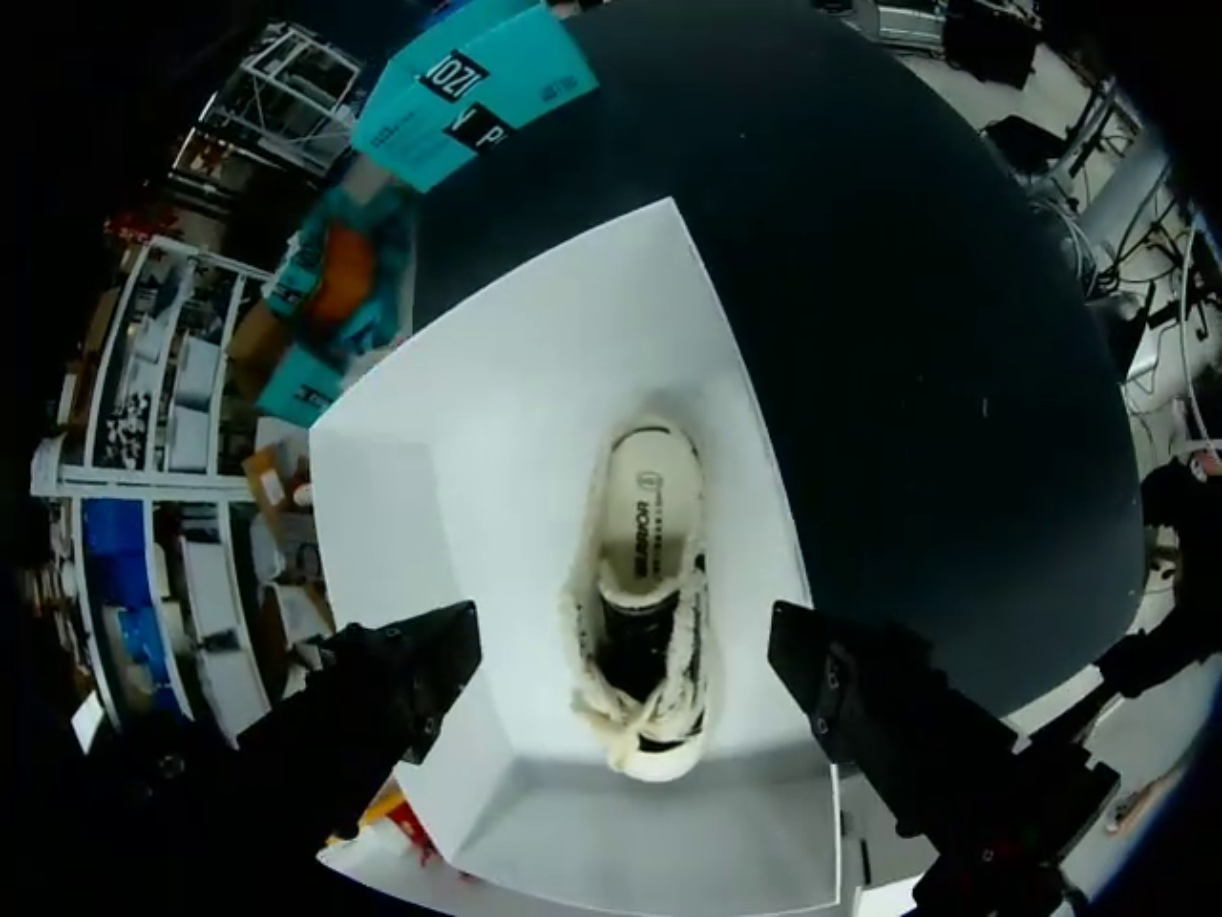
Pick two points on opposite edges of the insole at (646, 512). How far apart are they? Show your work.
True size ≈ 6.1 cm
Edges: (606, 509), (697, 516)
Apparent size = √((697 - 606)² + (516 - 509)²) = 91 px
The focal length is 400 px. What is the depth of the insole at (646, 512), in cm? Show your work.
Distance from the camera = focal length · true size / apparent size = 400 · 6.1 / 91 = 26.8 cm
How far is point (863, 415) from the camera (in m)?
0.237
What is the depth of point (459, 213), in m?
0.389
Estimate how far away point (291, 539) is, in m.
1.155
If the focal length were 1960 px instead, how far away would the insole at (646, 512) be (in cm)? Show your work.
Distance from the camera = focal length · true size / apparent size = 1960 · 6.1 / 91 = 131.4 cm
